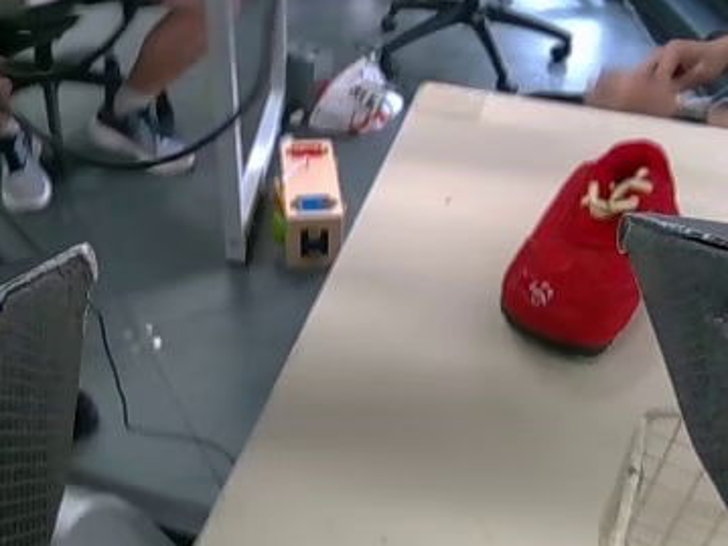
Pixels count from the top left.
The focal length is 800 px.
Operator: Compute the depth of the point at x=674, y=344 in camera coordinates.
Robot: approx. 96 mm
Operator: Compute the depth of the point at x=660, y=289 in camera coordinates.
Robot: approx. 100 mm
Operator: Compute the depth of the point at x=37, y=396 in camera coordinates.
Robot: approx. 81 mm
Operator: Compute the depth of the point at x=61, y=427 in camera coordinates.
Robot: approx. 88 mm
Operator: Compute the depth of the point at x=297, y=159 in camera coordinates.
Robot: approx. 1683 mm
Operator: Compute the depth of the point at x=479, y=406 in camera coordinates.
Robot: approx. 419 mm
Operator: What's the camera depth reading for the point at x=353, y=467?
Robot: approx. 385 mm
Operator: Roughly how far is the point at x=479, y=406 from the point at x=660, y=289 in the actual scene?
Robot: approx. 327 mm
